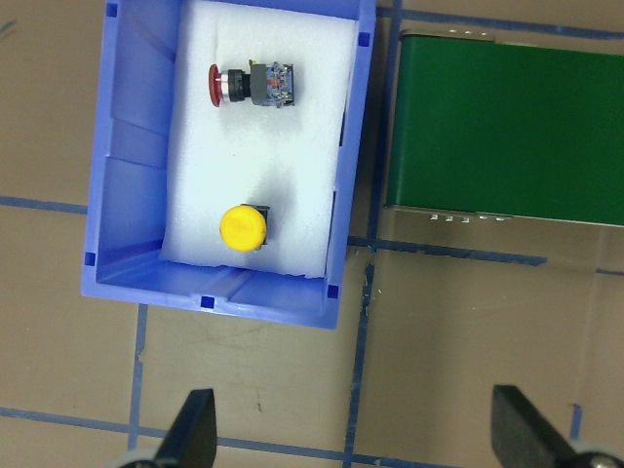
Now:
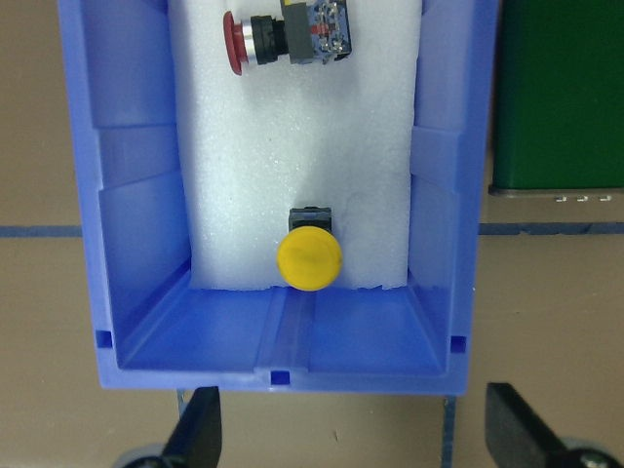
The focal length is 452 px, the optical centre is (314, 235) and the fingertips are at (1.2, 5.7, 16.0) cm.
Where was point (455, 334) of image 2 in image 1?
[331, 284]
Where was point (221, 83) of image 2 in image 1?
[204, 112]
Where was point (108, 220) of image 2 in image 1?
[108, 179]
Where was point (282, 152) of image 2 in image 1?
[241, 165]
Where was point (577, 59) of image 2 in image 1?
[442, 119]
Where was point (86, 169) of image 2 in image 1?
[100, 142]
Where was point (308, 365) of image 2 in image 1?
[229, 297]
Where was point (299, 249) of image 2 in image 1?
[236, 218]
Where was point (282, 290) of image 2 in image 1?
[229, 268]
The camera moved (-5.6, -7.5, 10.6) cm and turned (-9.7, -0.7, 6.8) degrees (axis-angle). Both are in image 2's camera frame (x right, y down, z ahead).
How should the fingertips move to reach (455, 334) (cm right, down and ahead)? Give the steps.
In image 1: (331, 284)
Lens distortion: small
Without the rotation = (331, 284) rotated by (9.7, 0.7, -6.8) degrees = (338, 205)
Shift in y = 205 - 334 = -129 px
Pixels from centre = 205 - 235 = -30 px
Depth = (focal length * move down - pixels from centre * move ahead) / shift = (452 * (-7.5) - (-30) * 10.6) / (-129) = (-3390 - (-318)) / (-129) = -3072 / (-129) = 23.8 cm
Right of the camera = (x - centre x) * depth / focal length = (455 - 314) * 23.8 / 452 = 7.4 cm
Down from the camera = (y - centre y) * depth / focal length = (334 - 235) * 23.8 / 452 = 5.2 cm
From the fingertips = (right, down, depth) - fingertips = (7.4, 5.2, 23.8) - (1.2, 5.7, 16.0) = (6.2, -0.5, 7.8) cm
Between the fingers? no
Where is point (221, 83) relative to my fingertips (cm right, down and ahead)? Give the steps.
In image 1: (204, 112)
Lens distortion: small
Without the rotation = (204, 112) rotated by (9.7, 0.7, -6.8) degrees = (184, 41)
Shift in y = 41 - 83 = -42 px
Pixels from centre = 41 - 235 = -194 px
Depth = (focal length * move down - pixels from centre * move ahead) / shift = (452 * (-7.5) - (-194) * 10.6) / (-42) = (-3390 - (-2056.4)) / (-42) = -1333.6 / (-42) = 31.8 cm
Right of the camera = (x - centre x) * depth / focal length = (221 - 314) * 31.8 / 452 = -6.5 cm
Down from the camera = (y - centre y) * depth / focal length = (83 - 235) * 31.8 / 452 = -10.7 cm
From the fingertips = (right, down, depth) - fingertips = (-6.5, -10.7, 31.8) - (1.2, 5.7, 16.0) = (-7.7, -16.4, 15.8) cm
Between the fingers? no
